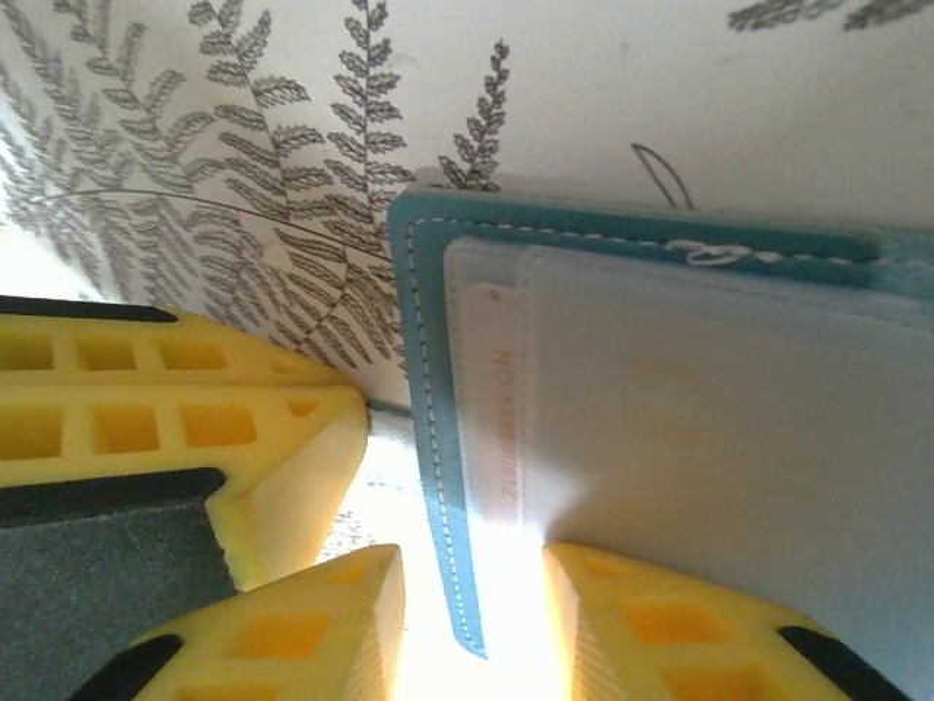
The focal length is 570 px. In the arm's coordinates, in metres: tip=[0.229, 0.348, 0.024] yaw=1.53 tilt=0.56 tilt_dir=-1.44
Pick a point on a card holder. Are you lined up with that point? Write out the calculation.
Card holder: at (431, 438)
Spot straight below the gripper: (499, 538)
Error right in the image ≈ -0.014 m
Error up in the image ≈ 0.016 m
Image right, in the arm's axes = (cos(yaw), sin(yaw)) = (cos(1.53), sin(1.53)) = (0.041, 0.999)
Image up, in the arm's axes = (-sin(yaw), cos(yaw)) = (-0.999, 0.041)
Move = error right × image right + error up × image up = -0.014 × (0.041, 0.999) + 0.016 × (-0.999, 0.041) = (-0.017, -0.013) m
New position = tip + move = (0.229, 0.348) + (-0.017, -0.013) = (0.212, 0.335) m
Length of the move = √((-0.017)² + (-0.013)²) = 0.021 m
Lined up (within 0.02 m)? 0.021 ≥ 0.02, so no
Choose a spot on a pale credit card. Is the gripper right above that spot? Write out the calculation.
Pale credit card: at (495, 418)
Spot straight below the gripper: (499, 538)
Error right in the image ≈ -0.001 m
Error up in the image ≈ 0.027 m
Image right, in the arm's axes = (cos(yaw), sin(yaw)) = (cos(1.53), sin(1.53)) = (0.041, 0.999)
Image up, in the arm's axes = (-sin(yaw), cos(yaw)) = (-0.999, 0.041)
Move = error right × image right + error up × image up = -0.001 × (0.041, 0.999) + 0.027 × (-0.999, 0.041) = (-0.027, 0.000) m
New position = tip + move = (0.229, 0.348) + (-0.027, 0.000) = (0.202, 0.348) m
Length of the move = √((-0.027)² + 0.000²) = 0.027 m
Lined up (within 0.02 m)? 0.027 ≥ 0.02, so no
